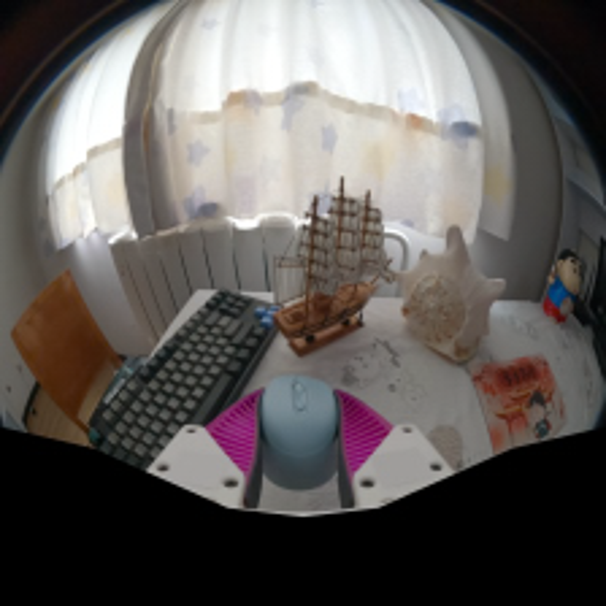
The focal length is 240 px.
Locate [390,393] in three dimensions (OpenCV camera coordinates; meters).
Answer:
(0.115, 0.120, 0.279)

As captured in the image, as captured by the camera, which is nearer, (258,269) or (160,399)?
(160,399)

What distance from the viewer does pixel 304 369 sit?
319mm

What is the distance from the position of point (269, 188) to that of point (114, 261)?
59.5 centimetres

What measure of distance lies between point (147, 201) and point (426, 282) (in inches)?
24.25

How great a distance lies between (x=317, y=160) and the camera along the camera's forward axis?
45.8cm

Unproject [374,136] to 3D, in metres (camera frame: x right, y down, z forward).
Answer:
(0.182, -0.421, 0.473)

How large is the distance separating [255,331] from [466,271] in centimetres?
33.3

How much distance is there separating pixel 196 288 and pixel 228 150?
41.3cm

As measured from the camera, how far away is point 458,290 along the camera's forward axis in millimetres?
301

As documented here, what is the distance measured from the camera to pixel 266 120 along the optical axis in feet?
1.428

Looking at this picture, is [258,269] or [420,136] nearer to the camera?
[420,136]

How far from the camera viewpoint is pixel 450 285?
0.308m

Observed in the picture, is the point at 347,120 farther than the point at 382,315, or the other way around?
the point at 347,120

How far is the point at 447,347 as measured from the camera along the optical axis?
12.48 inches

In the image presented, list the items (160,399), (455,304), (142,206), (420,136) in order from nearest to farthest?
(160,399), (455,304), (420,136), (142,206)

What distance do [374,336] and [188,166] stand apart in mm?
622

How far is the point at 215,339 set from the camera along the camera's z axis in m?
0.316

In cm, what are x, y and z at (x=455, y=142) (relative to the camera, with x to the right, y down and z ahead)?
(35.1, -36.8, 35.5)

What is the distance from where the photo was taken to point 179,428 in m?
0.197

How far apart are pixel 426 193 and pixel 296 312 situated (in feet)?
1.435

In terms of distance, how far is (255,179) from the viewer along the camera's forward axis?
0.503 meters

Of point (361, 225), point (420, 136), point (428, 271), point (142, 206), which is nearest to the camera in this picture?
point (361, 225)
